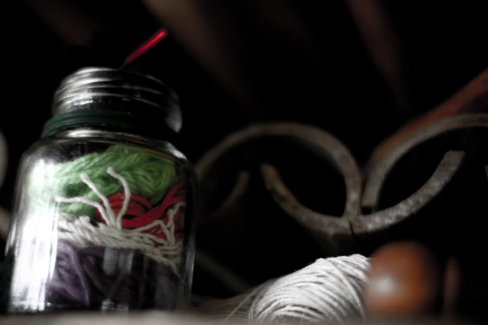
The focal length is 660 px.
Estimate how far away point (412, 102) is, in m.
0.46
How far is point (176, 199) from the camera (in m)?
0.39
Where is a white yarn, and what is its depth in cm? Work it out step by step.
Location: (300, 296)
Endpoints: (203, 315), (365, 281)
Size in the image = sqrt((365 - 203)**2 + (315 - 281)**2) = 166 px
True size ~ 8.6 cm
Depth = focal length * true size / size in the image = 660 * 8.6 / 166 = 34.2 cm
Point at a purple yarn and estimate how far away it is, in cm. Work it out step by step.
Location: (110, 279)
Endpoints: (52, 276), (178, 287)
Size in the image = sqrt((178 - 52)**2 + (287 - 276)**2) = 126 px
True size ~ 6.7 cm
Depth = focal length * true size / size in the image = 660 * 6.7 / 126 = 35.1 cm
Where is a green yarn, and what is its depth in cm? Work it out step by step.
Location: (124, 164)
Endpoints: (56, 186), (173, 169)
Size in the image = sqrt((173 - 56)**2 + (186 - 169)**2) = 118 px
True size ~ 6.6 cm
Depth = focal length * true size / size in the image = 660 * 6.6 / 118 = 36.9 cm
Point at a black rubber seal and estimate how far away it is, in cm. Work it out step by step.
Location: (111, 122)
Endpoints: (49, 119), (176, 133)
Size in the image = sqrt((176 - 49)**2 + (133 - 119)**2) = 128 px
True size ~ 7.5 cm
Depth = focal length * true size / size in the image = 660 * 7.5 / 128 = 38.7 cm
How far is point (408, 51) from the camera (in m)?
0.41
